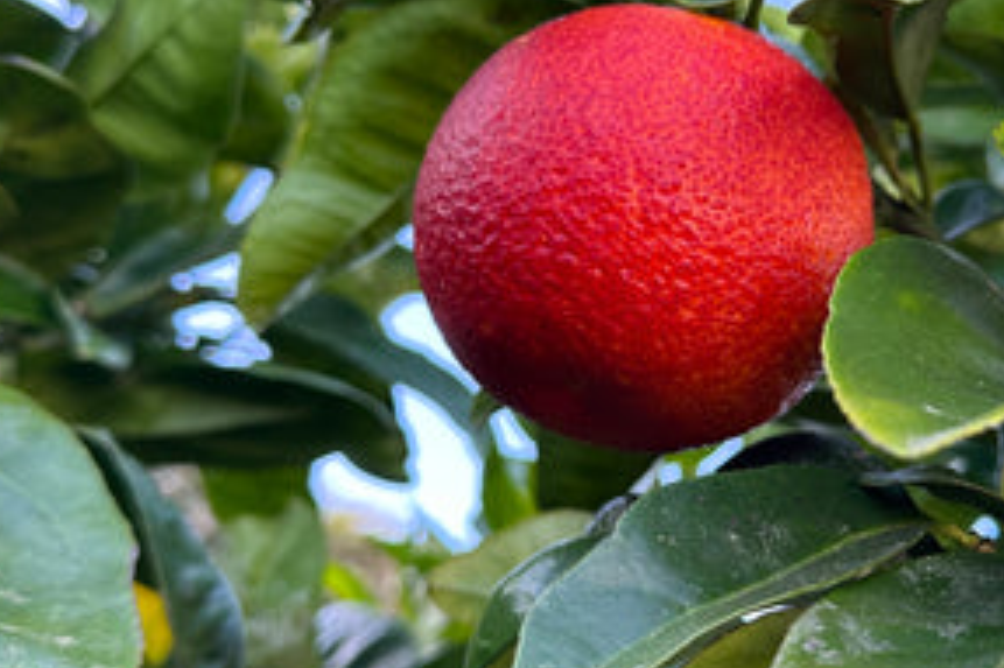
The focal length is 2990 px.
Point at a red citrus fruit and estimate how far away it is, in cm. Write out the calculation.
Location: (641, 225)
Endpoints: (446, 334), (844, 113)
Span in pixels = sqrt((844 - 446)**2 + (334 - 113)**2) = 455 px
Actual span ~ 7.7 cm
Depth = focal length * actual span / span in pixels = 2990 * 7.7 / 455 = 50.6 cm
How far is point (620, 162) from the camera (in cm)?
49.6
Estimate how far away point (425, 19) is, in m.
0.575
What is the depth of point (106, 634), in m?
0.514
